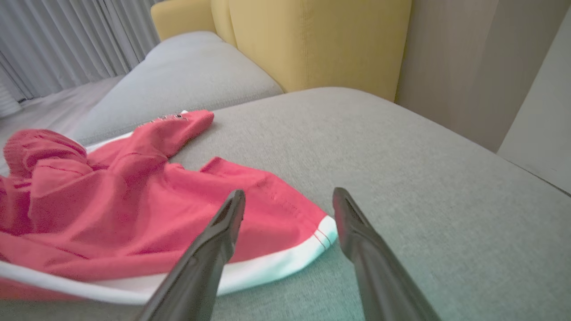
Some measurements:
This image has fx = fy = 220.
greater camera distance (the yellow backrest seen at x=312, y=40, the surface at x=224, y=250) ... yellow backrest seen at x=312, y=40
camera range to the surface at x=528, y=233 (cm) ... 15.4
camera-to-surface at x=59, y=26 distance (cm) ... 242.8
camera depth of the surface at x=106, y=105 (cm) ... 56.7
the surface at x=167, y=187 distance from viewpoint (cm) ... 19.6
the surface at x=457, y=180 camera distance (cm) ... 19.9
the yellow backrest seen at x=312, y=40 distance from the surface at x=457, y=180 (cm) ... 44.1
